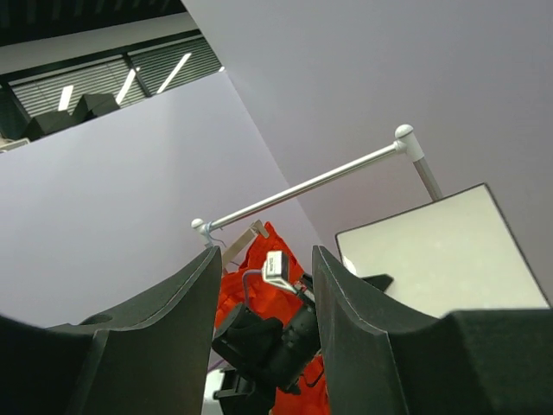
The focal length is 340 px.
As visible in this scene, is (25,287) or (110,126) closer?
(25,287)

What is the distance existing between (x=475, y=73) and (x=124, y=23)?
9.782 feet

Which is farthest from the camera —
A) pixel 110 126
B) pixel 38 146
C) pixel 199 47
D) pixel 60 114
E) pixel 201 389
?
pixel 199 47

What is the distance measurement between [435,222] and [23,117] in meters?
2.79

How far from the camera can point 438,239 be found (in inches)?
17.11

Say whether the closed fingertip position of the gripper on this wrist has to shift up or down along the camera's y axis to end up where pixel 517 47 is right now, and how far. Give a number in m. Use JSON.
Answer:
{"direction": "up", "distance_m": 0.292}

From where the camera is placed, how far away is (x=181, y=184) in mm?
946

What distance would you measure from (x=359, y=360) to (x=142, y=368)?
0.04 m

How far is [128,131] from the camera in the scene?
0.89 m

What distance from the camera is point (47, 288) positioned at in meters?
0.74

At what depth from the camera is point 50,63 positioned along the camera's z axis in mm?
2433

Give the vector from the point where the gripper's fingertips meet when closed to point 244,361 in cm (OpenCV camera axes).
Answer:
(-3.8, 18.0, 29.3)

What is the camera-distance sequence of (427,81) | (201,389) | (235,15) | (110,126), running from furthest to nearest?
(235,15) → (110,126) → (427,81) → (201,389)

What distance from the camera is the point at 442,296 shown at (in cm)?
40.9

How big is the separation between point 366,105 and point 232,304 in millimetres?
563

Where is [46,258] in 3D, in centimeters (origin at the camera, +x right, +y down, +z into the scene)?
(-51.5, 11.0, 74.3)

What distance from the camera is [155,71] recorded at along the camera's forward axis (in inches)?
111.41

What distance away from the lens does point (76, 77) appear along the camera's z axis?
2509mm

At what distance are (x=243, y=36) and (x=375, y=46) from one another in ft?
1.36

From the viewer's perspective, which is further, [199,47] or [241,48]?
[199,47]

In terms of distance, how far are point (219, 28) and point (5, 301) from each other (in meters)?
0.89

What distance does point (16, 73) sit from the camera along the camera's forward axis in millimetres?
2323

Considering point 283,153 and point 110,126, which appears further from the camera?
point 283,153

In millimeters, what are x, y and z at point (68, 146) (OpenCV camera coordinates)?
(-503, -150, 804)

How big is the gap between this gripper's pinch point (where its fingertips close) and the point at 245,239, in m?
0.73

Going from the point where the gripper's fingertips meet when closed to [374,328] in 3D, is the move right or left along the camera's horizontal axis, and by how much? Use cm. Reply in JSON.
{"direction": "right", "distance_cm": 2.3}

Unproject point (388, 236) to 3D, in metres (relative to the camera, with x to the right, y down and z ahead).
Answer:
(0.154, 0.038, 0.477)
